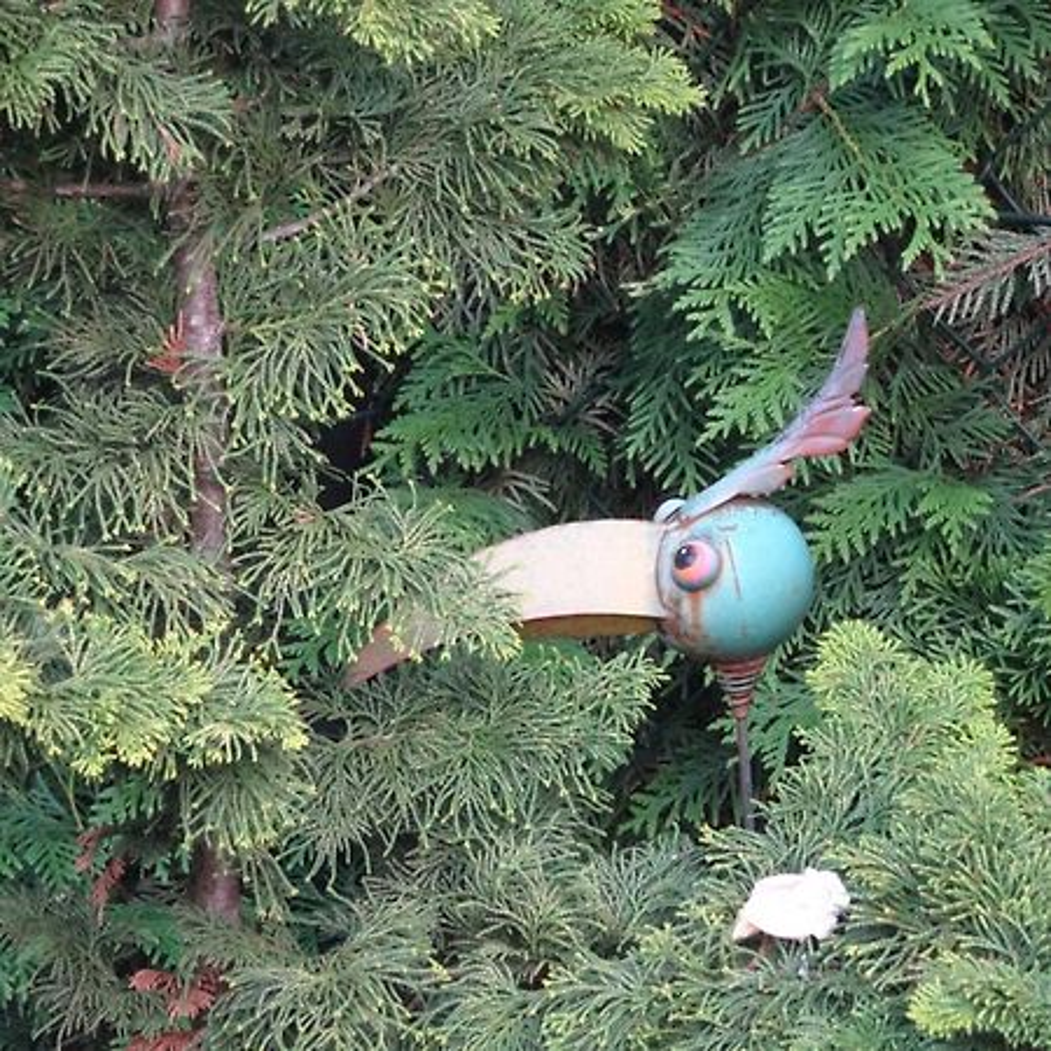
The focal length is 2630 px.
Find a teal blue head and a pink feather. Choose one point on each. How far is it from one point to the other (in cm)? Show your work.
Teal blue head: at (732, 580), depth ≈ 175.0 cm
Pink feather: at (802, 430), depth ≈ 178.5 cm
Difference across the image ≈ 11.3 cm
Depth difference = 178.5 − 175.0 = 3.5 cm
Total distance = √(difference across the image² + depth difference²) = √(11.3² + 3.5²) = 11.8 cm
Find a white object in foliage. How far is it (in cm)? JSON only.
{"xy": [792, 907], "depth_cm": 162.9}
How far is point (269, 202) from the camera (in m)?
1.763
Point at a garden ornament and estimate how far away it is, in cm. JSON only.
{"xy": [680, 561], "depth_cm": 175.0}
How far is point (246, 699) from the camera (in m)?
1.639
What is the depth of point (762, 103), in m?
2.149
